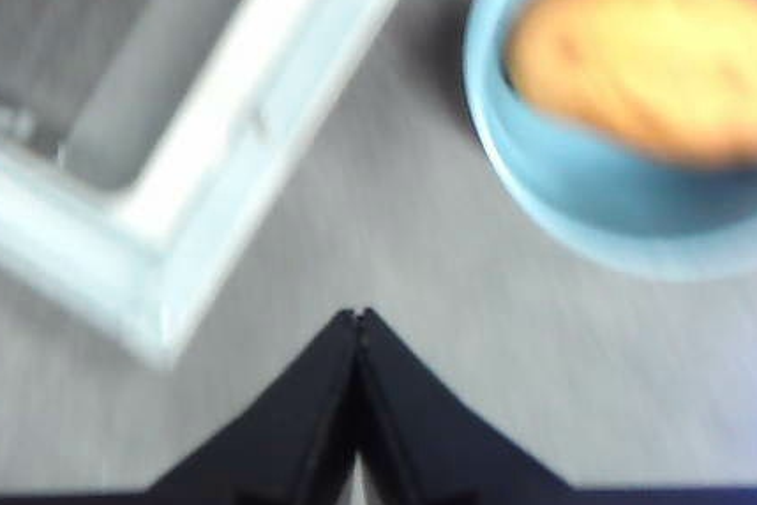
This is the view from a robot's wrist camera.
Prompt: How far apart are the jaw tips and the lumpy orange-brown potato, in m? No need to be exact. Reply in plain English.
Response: The separation between the fingertips and the lumpy orange-brown potato measures 0.17m.

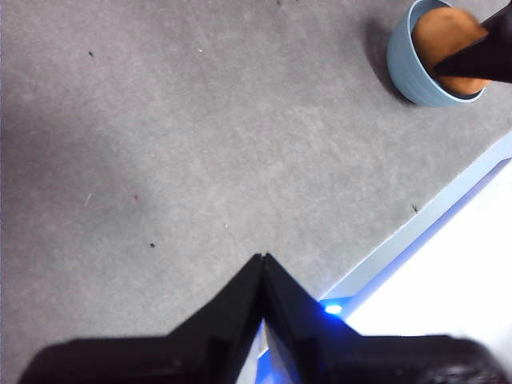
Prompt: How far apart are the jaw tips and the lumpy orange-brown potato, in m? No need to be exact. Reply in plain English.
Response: The separation between the fingertips and the lumpy orange-brown potato measures 0.35m.

